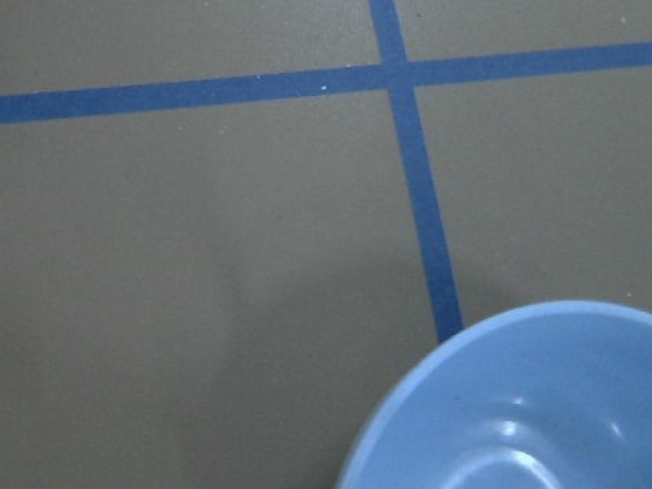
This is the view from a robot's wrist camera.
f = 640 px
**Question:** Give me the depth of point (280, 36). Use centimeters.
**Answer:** 22.9 centimeters.

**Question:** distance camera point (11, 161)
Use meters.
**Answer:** 0.203 meters.

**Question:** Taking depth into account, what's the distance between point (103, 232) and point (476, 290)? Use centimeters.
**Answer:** 12.8 centimeters.

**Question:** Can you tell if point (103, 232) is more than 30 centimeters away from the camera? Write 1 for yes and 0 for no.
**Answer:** 0

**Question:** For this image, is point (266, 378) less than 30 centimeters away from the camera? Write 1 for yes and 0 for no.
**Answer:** 1

